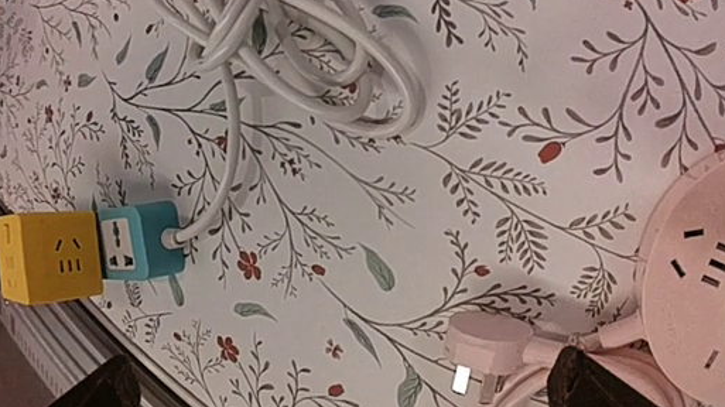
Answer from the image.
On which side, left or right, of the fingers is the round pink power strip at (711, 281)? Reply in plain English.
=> In the photo, the round pink power strip at (711, 281) is found to the right of the gripper.
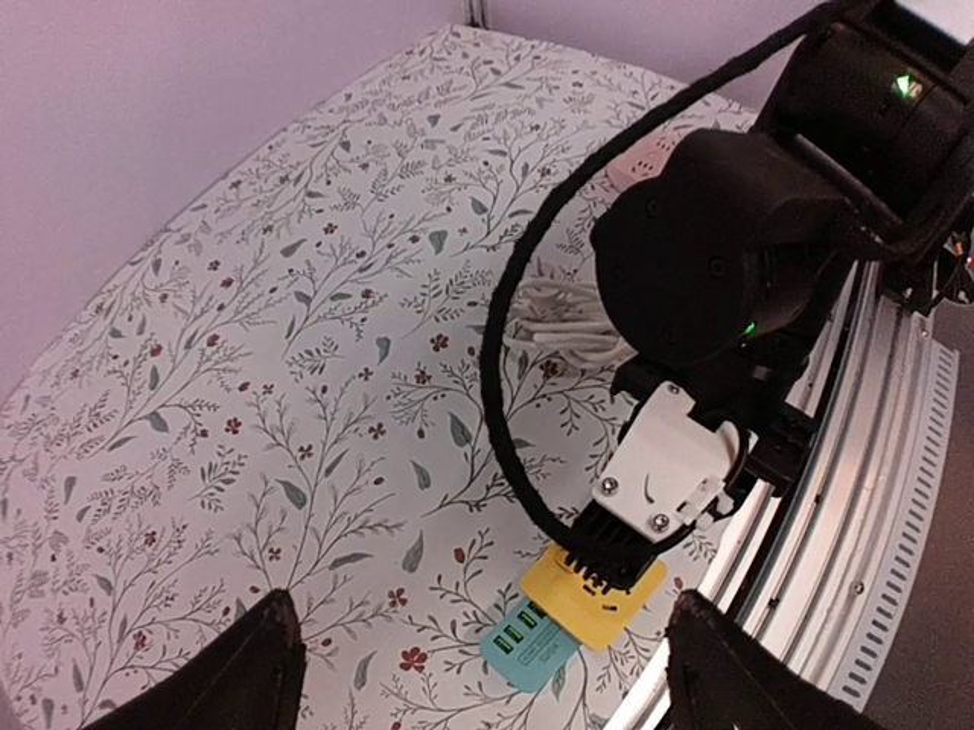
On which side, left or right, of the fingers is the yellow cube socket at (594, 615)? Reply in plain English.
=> In the photo, the yellow cube socket at (594, 615) is found to the right of the gripper.
